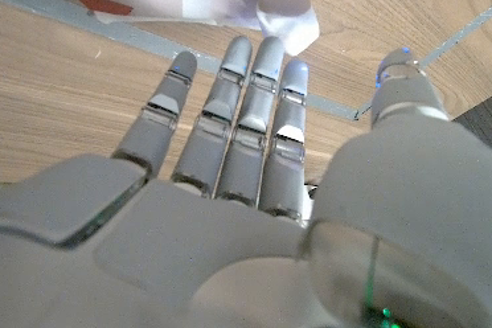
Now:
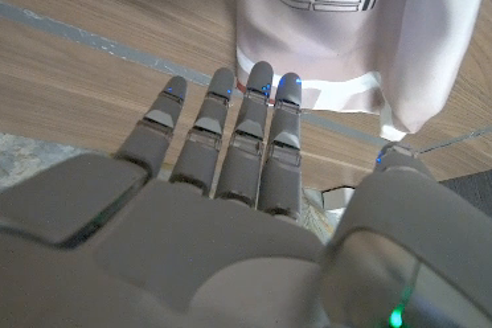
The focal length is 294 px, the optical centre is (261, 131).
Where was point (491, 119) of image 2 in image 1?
[425, 44]
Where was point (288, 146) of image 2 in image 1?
moved
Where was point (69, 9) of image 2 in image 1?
out of view
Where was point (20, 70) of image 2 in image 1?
out of view
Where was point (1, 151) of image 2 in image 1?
out of view
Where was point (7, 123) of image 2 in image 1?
out of view
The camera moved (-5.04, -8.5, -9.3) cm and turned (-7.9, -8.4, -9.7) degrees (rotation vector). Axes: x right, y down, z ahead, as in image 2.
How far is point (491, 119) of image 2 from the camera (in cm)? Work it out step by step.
Same point in image 1: (425, 44)
Lens distortion: small, but non-square pixels can throw off triangulation
Depth by eye ≈ 38.7 cm
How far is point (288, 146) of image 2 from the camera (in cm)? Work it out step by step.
Same point in image 1: it moved, so can't triangulate
Depth by eye ≈ 12.4 cm
